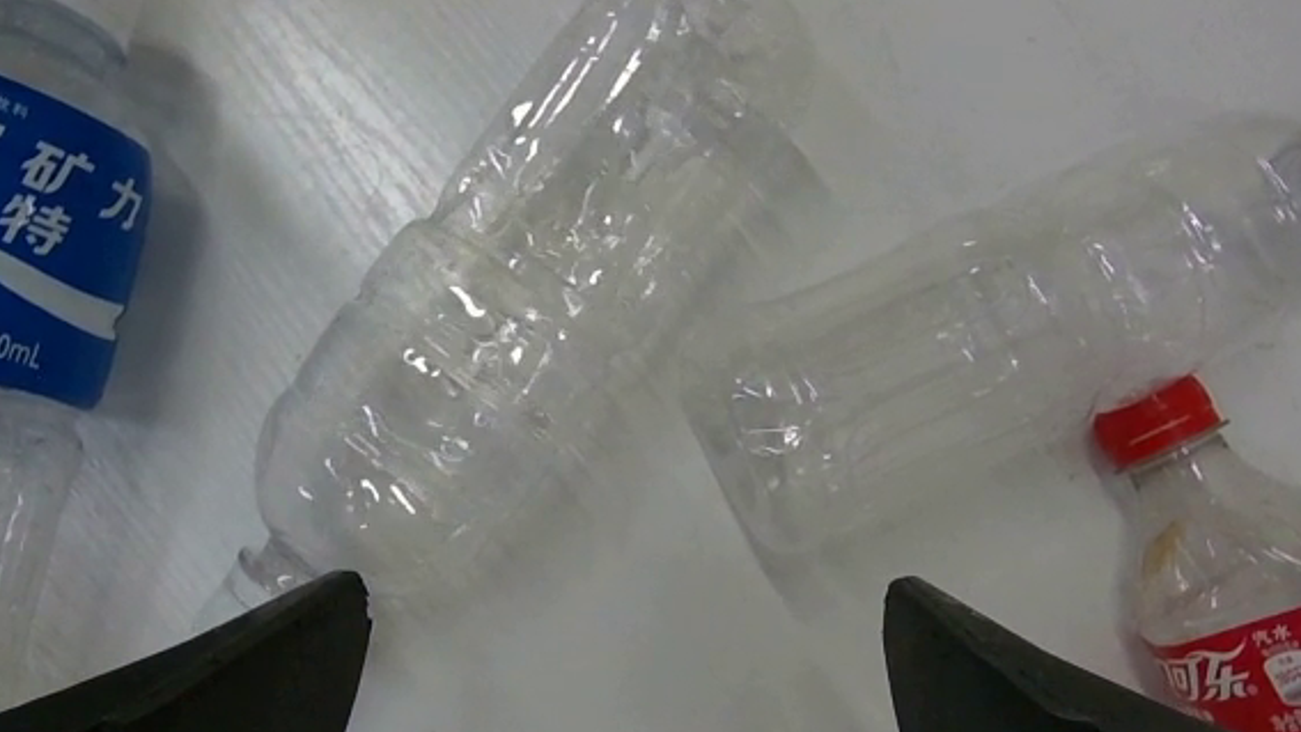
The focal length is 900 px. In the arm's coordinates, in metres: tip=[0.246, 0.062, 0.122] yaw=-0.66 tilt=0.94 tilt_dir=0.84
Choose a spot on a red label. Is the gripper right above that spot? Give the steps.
Red label: pixel (1281, 680)
Where the gripper would land: (602, 571)
Gap right in the image: about 0.169 m
Gap up in the image: about -0.027 m
Image right, in the arm's axes = (cos(yaw), sin(yaw)) = (cos(-0.66), sin(-0.66)) = (0.790, -0.613)
Image up, in the arm's axes = (-sin(yaw), cos(yaw)) = (0.613, 0.790)
Move = gap right * image right + gap up * image up = 0.169 * (0.790, -0.613) + (-0.027) * (0.613, 0.790) = (0.117, -0.125) m
Goal = tip + move = (0.246, 0.062) + (0.117, -0.125) = (0.363, -0.063) m
Length of the move = sqrt(0.117^2 + (-0.125)^2) = 0.171 m
Lined up (within 0.02 m)? 0.171 >= 0.02, so no
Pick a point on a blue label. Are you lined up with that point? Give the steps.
Blue label: pixel (26, 193)
Where the gripper would land: (602, 571)
Gap right in the image: about -0.132 m
Gap up in the image: about 0.087 m
Image right, in the arm's axes = (cos(yaw), sin(yaw)) = (cos(-0.66), sin(-0.66)) = (0.790, -0.613)
Image up, in the arm's axes = (-sin(yaw), cos(yaw)) = (0.613, 0.790)
Move = gap right * image right + gap up * image up = -0.132 * (0.790, -0.613) + 0.087 * (0.613, 0.790) = (-0.051, 0.150) m
Goal = tip + move = (0.246, 0.062) + (-0.051, 0.150) = (0.195, 0.212) m
Length of the move = sqrt((-0.051)^2 + 0.150^2) = 0.158 m
Lined up (within 0.02 m)? 0.158 >= 0.02, so no
